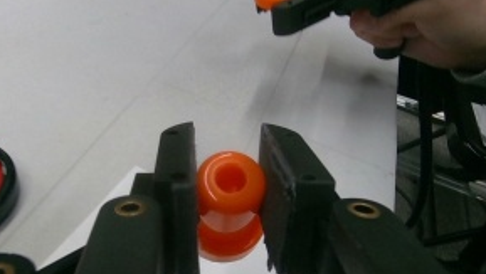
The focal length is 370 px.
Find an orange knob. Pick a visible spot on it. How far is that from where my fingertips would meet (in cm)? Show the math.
Where the fingertips would meet: at (217, 174), depth ≈ 10.8 cm
Orange knob: at (229, 175), depth ≈ 9.7 cm
Ahead = object depth − fingertip depth = 9.7 − 10.8 = -1.1 cm
Right of the fingertips ≈ 0.3 cm
Down from the fingertips ≈ 0.1 cm
Straight-line distance = √(ahead² + right² + down²) = √((-1.1)² + 0.3² + 0.1²) = 1.1 cm
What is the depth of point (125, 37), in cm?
32.6
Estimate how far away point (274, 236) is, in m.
0.088
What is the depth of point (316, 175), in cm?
7.9
